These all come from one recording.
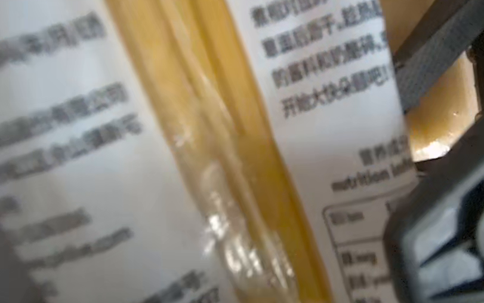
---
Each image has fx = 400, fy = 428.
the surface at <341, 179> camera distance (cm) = 6
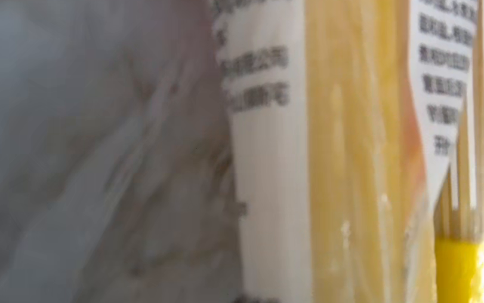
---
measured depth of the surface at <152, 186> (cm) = 11
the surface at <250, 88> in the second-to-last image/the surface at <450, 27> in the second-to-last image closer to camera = surface at <250, 88> in the second-to-last image
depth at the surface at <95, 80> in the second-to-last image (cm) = 6
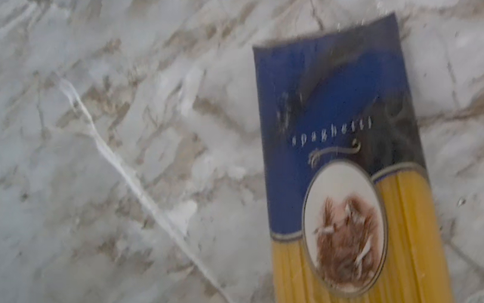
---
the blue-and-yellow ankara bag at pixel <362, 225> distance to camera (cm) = 18
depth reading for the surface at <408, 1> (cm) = 22
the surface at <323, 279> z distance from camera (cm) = 18
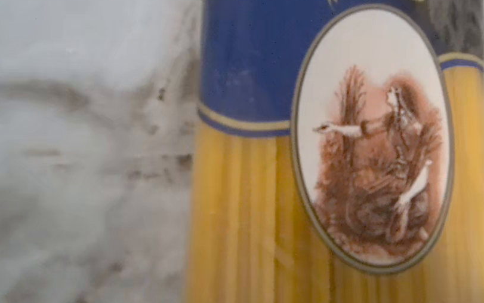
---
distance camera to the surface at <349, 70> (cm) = 9
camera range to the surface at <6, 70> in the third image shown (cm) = 34
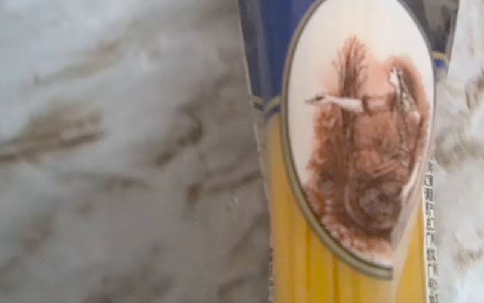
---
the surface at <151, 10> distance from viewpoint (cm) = 14
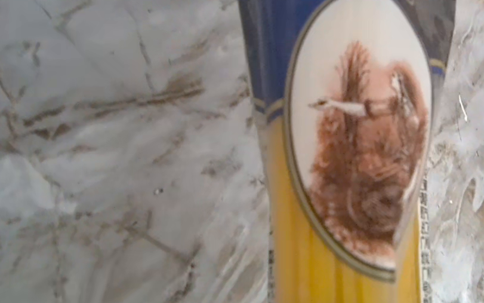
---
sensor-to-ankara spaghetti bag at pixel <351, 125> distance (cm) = 7
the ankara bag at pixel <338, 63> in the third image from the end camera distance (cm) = 9
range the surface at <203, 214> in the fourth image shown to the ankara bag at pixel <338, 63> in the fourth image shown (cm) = 4
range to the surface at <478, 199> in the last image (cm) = 25
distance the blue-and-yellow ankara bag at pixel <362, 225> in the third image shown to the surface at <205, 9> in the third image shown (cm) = 17
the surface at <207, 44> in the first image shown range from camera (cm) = 6
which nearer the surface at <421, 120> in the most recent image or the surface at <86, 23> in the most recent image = surface at <421, 120> in the most recent image
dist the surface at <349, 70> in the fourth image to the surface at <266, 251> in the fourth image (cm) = 4
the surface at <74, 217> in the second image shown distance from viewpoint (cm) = 11
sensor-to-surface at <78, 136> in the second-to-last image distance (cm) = 12
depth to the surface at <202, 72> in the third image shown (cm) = 27
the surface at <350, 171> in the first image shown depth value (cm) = 6
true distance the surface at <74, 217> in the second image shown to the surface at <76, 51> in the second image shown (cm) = 4
